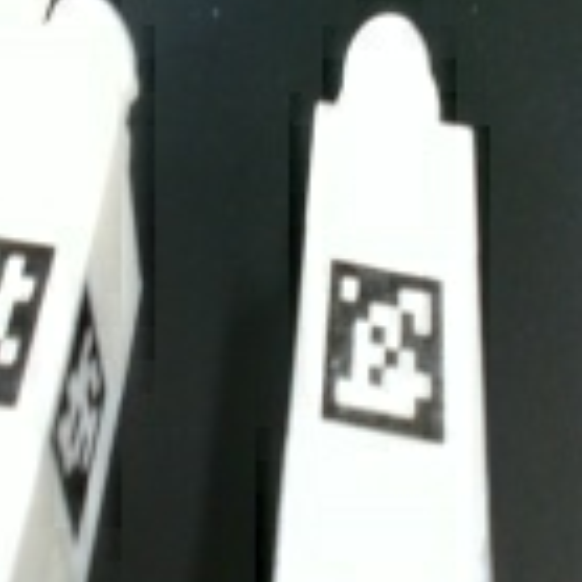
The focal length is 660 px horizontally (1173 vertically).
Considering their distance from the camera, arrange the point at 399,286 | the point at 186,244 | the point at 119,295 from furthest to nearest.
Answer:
1. the point at 186,244
2. the point at 119,295
3. the point at 399,286

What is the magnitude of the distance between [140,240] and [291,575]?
0.255 ft

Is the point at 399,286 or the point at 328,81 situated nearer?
the point at 399,286

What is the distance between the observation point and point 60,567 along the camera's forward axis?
10.9 centimetres

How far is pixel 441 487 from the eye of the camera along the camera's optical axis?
3.78 inches

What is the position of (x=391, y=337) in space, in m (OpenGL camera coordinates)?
(0.016, -0.004, -0.107)

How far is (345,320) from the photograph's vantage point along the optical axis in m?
0.11

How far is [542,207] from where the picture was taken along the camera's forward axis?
0.16 meters

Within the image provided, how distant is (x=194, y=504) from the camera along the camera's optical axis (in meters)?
0.13

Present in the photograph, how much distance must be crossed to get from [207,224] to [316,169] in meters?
0.04

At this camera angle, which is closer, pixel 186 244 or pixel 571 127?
pixel 186 244

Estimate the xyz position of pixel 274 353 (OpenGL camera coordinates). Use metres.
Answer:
(-0.004, -0.008, -0.143)

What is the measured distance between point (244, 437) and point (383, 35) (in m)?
0.06

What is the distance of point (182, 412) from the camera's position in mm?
136

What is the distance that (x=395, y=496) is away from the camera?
0.10m

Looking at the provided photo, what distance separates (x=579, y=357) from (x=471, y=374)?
0.05 metres

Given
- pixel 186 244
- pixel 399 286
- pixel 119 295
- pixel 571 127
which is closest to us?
pixel 399 286

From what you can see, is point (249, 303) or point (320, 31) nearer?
point (249, 303)

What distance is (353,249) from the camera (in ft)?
0.38

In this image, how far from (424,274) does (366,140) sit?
2.1 centimetres

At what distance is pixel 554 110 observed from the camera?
0.18 metres

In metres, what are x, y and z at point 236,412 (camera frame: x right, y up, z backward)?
(-0.011, -0.014, -0.137)
